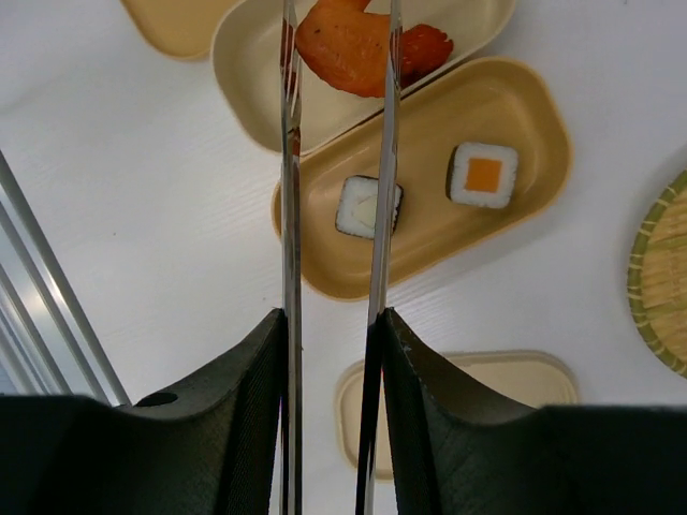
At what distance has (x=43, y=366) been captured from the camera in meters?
0.373

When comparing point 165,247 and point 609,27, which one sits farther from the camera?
point 165,247

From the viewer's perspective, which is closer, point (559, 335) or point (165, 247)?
point (559, 335)

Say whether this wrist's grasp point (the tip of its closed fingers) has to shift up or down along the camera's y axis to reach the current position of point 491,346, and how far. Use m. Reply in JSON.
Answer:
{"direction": "down", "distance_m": 0.045}

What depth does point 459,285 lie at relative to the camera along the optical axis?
0.316 meters

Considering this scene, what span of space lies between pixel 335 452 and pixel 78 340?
0.243 m

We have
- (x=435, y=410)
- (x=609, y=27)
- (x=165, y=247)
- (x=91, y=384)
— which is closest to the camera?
(x=435, y=410)

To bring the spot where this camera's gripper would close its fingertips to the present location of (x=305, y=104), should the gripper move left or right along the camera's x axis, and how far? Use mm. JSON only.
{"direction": "left", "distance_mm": 23}

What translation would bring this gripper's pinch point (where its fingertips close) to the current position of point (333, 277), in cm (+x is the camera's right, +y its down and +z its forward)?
(-0.4, -0.8, 16.4)

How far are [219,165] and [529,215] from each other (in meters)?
0.223

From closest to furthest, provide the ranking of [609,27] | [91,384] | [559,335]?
1. [609,27]
2. [559,335]
3. [91,384]

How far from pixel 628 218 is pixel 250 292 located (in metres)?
0.283

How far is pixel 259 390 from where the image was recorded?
9.3 cm

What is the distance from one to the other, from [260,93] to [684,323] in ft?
1.110

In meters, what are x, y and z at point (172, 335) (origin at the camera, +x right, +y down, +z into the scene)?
(-0.144, 0.063, 0.353)

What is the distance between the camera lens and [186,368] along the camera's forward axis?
0.358 metres

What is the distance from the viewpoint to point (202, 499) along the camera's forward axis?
6.3 cm

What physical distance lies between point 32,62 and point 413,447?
399 millimetres

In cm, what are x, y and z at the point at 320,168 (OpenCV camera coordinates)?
(-1.6, -6.6, 30.0)

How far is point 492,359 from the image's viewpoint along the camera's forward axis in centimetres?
31.9

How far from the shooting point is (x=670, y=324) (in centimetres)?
28.7

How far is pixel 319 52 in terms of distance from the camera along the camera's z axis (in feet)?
0.664

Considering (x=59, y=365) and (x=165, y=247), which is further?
(x=59, y=365)

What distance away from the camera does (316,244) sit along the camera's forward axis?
0.315 m

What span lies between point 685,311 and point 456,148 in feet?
0.640

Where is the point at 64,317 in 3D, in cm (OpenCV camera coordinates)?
(-24.2, 4.9, 36.2)

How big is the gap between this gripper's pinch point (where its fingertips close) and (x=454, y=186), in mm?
165
